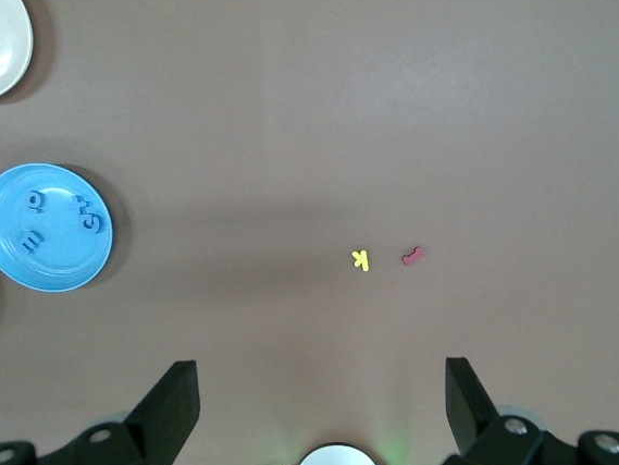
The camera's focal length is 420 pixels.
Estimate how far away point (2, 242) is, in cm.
64.2
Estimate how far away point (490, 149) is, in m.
0.63
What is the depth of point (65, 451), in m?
0.10
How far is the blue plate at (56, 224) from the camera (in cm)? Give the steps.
True span ≈ 19.4 cm
Edges: (56, 166), (56, 291)
Apparent span = 291 - 166 = 125 px
Distance from the camera = focal length · true span / apparent span = 420 · 19.4 / 125 = 65.2 cm
